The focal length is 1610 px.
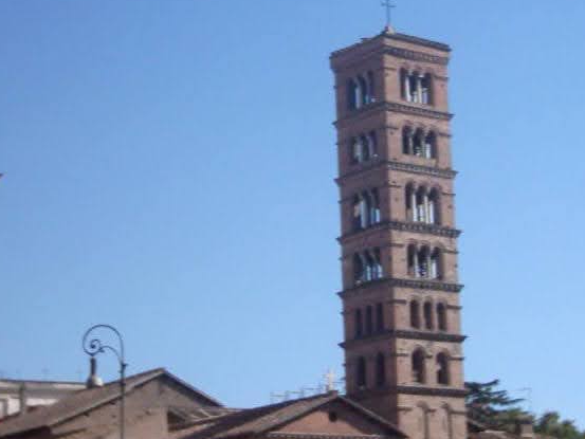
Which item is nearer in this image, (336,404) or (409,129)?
(336,404)

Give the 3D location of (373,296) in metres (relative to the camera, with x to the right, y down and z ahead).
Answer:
(3.73, 3.53, 73.72)

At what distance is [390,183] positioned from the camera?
2905 inches

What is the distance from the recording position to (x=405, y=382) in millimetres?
71352

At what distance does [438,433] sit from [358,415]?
7.47 metres

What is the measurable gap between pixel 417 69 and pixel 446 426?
1716 cm

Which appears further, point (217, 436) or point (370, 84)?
point (370, 84)

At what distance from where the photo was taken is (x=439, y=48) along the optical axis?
7728 cm

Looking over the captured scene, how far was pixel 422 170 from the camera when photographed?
75113mm

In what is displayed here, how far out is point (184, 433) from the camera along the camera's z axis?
66.6m

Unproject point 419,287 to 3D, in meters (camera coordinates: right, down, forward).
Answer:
(5.81, 3.10, 73.67)

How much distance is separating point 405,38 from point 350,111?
434 cm

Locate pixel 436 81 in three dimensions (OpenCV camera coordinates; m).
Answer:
(6.88, -6.57, 76.87)

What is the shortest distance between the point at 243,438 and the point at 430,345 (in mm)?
14410

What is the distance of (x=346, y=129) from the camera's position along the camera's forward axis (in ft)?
252

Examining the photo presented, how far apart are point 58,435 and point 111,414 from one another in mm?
2024

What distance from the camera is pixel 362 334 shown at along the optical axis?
74.3 metres

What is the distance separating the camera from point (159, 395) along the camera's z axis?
60.8 meters

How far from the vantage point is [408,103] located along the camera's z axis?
248 feet

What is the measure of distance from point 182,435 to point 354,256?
539 inches
